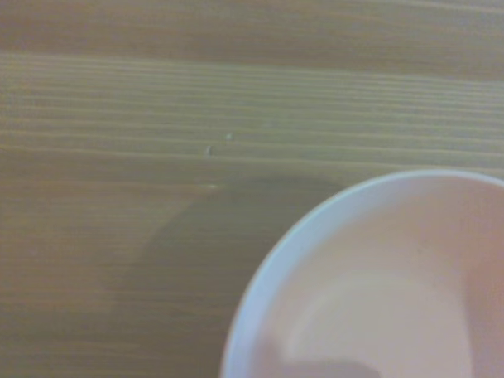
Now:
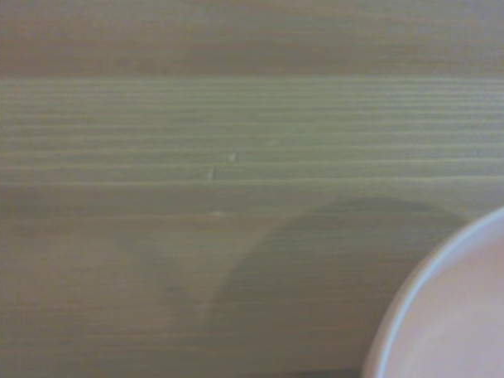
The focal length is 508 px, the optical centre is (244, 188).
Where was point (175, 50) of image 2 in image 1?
[180, 36]
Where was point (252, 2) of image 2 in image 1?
out of view
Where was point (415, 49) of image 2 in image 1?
[401, 50]
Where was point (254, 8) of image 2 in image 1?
[256, 3]
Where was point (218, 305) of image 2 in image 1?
[209, 269]
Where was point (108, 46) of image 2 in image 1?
[119, 29]
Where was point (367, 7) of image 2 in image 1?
[360, 9]
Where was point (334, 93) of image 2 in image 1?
[325, 84]
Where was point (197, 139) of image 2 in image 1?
[197, 118]
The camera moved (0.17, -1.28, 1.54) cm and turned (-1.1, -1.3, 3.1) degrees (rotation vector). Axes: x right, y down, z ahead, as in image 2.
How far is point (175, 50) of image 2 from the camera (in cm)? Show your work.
Match in image 1: (180, 36)
Lens distortion: small
With the camera's turn undone = (180, 36) rotated by (1.1, 1.3, -3.1) degrees = (183, 29)
Parallax in y = 29 - 50 = -21 px
Pixels from centre = 29 - 188 = -159 px
Depth = (focal length * move down - pixels from centre * move ahead) / parallax = (508 * (-1.28) - (-159) * 1.54) / (-21) = (-650.24 - (-244.86)) / (-21) = -405.38 / (-21) = 19.3 cm
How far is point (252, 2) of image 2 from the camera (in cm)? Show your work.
Match in image 1: out of view, so can't triangulate
Depth ≈ 20.6 cm
